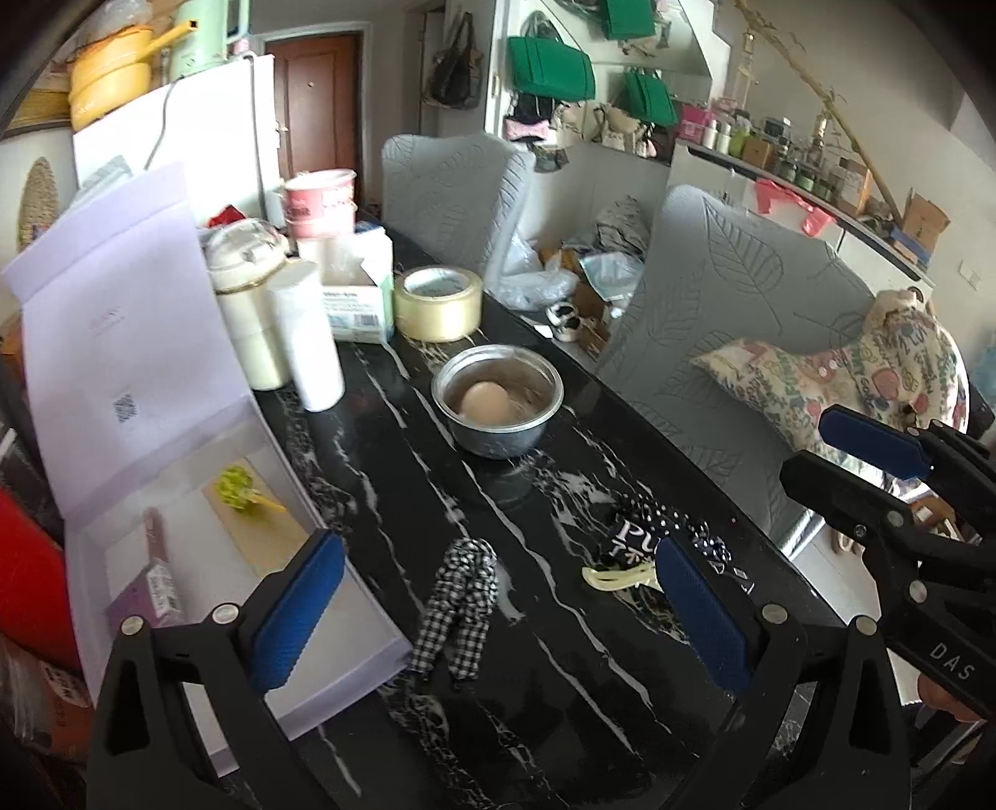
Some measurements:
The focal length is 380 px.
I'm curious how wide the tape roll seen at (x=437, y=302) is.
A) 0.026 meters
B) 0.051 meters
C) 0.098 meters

C

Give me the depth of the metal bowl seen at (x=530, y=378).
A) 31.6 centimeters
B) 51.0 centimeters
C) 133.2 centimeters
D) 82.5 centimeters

A

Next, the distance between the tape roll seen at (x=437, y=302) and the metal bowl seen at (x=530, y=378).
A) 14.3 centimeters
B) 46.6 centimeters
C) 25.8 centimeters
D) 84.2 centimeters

A

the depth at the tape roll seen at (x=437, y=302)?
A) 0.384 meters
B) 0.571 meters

A

